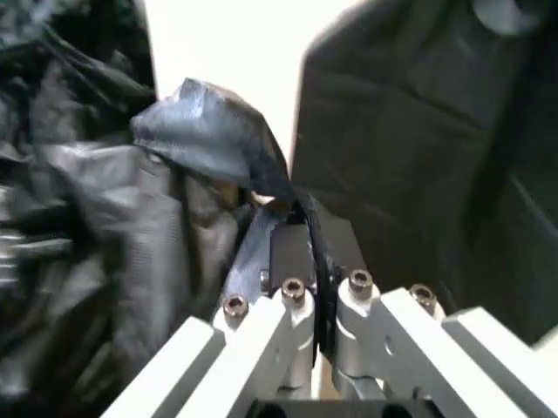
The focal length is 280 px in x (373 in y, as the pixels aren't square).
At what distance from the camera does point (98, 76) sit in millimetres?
665

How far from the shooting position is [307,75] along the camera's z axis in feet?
0.936

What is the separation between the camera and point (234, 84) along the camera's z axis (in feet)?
1.554

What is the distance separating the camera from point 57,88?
65.6 centimetres

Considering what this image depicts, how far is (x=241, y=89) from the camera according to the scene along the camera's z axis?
0.464 metres

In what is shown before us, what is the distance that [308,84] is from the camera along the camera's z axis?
0.957 ft
